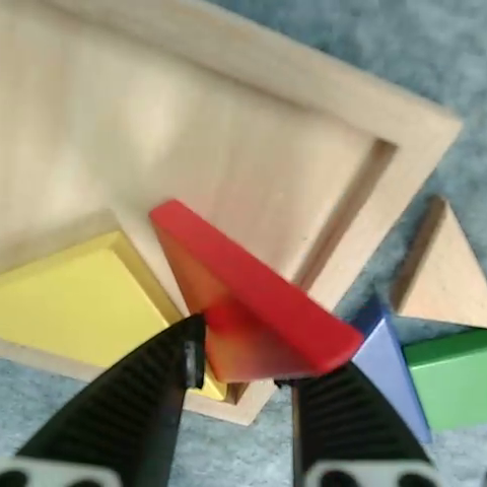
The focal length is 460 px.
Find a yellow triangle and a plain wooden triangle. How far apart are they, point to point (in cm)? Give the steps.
Yellow triangle: pixel (55, 300), depth ≈ 13.1 cm
Plain wooden triangle: pixel (449, 279), depth ≈ 11.9 cm
Difference in the image plane ≈ 10.8 cm
Depth difference = 13.1 - 11.9 = 1.2 cm
Total distance = sqrt(difference in the image plane^2 + depth difference^2) = sqrt(10.8^2 + 1.2^2) = 10.9 cm
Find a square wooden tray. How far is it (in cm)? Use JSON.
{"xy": [409, 122], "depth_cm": 9.7}
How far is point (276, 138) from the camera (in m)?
0.11
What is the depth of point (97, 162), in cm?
11.4
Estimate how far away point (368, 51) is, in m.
0.10
